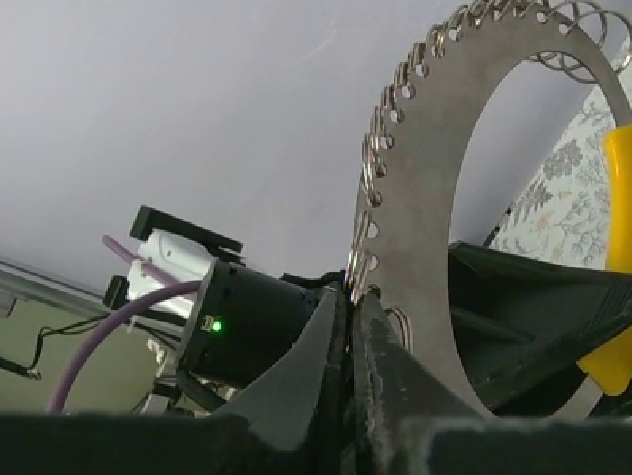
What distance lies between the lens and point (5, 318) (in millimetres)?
854

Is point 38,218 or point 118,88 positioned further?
point 38,218

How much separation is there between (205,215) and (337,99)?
23.5 centimetres

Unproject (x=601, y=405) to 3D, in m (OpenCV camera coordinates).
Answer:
(0.084, 0.050, 0.178)

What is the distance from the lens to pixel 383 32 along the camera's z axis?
76.8 cm

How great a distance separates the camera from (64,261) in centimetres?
85.5

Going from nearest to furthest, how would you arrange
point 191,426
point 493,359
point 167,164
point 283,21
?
point 191,426, point 493,359, point 283,21, point 167,164

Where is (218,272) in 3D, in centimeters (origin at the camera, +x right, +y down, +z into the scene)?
(-4.5, 1.6, 29.2)

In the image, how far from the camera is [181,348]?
291mm

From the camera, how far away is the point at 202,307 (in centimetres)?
28.0

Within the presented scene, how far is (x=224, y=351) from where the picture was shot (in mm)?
282

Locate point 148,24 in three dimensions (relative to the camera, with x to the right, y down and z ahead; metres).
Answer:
(-0.197, -0.251, 0.738)

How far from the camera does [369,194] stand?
0.16 meters

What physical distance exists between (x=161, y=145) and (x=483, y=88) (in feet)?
2.22

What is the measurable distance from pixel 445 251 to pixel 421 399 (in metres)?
0.08

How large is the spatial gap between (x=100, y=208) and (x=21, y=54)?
208 millimetres

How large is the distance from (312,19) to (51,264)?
1.549 feet

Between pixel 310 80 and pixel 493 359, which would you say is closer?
pixel 493 359

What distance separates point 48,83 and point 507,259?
0.70m

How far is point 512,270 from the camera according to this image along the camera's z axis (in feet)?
0.66

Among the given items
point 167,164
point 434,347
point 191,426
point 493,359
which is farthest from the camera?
point 167,164

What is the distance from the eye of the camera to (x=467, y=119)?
0.17 metres
